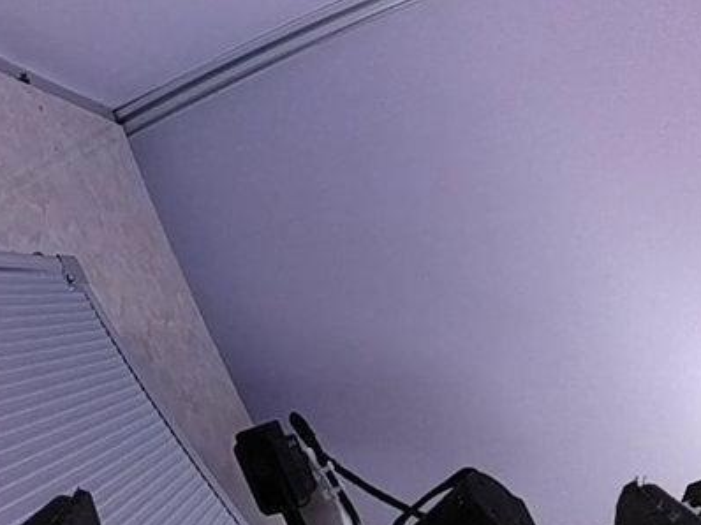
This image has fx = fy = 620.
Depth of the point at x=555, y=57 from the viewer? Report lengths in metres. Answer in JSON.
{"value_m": 0.706}
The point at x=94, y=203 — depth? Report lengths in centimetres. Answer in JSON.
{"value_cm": 49.4}
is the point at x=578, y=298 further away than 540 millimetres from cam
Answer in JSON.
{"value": true}
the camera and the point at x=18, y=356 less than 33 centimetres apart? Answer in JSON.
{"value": true}
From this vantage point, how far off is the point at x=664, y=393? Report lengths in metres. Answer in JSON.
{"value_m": 0.721}
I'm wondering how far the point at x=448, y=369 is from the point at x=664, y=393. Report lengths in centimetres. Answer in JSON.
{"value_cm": 29.2}
